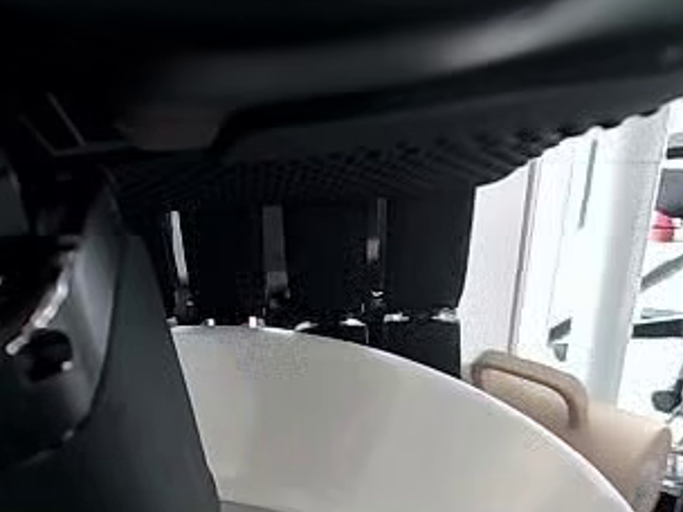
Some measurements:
Does the camera see pixel 257,358 at a greater distance than pixel 250,12?
[A] No
[B] Yes
-> B
please estimate depth for pixel 362,389
[A] 9 inches
[B] 2 inches
[C] 1 inch
[D] 5 inches
-> D
the depth at pixel 362,506?
[A] 4 inches
[B] 9 inches
-> A
distance camera pixel 443,90
[A] 4 inches
[B] 2 inches
-> B
Depth reading at pixel 677,23? No need to be exact.
-> 2 inches
